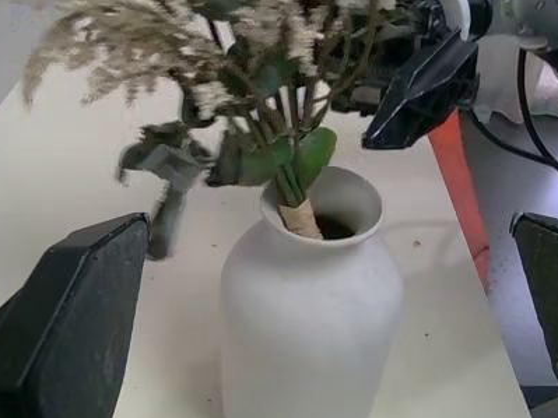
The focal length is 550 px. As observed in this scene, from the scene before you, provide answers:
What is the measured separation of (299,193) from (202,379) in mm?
137

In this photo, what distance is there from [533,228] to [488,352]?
23.6cm

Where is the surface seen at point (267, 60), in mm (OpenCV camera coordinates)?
(-3, -43, 158)

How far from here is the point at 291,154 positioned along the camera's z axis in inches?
7.51

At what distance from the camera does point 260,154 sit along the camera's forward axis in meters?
0.188

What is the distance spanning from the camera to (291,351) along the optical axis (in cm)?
20.8

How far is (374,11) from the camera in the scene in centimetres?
16.0

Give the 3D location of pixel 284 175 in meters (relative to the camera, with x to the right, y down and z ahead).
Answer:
(0.002, -0.012, 0.198)

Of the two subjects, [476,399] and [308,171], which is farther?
[476,399]

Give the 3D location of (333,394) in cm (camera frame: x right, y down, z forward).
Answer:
(2.2, 7.5, 22.2)

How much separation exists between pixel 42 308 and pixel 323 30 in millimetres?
125

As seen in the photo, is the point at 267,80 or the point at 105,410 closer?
the point at 105,410

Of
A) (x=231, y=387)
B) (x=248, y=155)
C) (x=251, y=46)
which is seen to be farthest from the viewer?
(x=231, y=387)

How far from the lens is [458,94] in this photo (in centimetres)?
22.4

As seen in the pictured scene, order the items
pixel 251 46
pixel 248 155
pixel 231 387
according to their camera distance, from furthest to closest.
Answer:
pixel 231 387
pixel 248 155
pixel 251 46

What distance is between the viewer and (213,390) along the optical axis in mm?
286

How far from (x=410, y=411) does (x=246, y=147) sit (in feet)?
0.569

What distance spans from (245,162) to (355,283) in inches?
2.40

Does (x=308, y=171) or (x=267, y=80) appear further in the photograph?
(x=308, y=171)

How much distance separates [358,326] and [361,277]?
0.018 meters

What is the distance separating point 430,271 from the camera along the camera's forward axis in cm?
35.6

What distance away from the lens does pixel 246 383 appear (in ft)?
0.753

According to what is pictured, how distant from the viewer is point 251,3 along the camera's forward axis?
147 millimetres
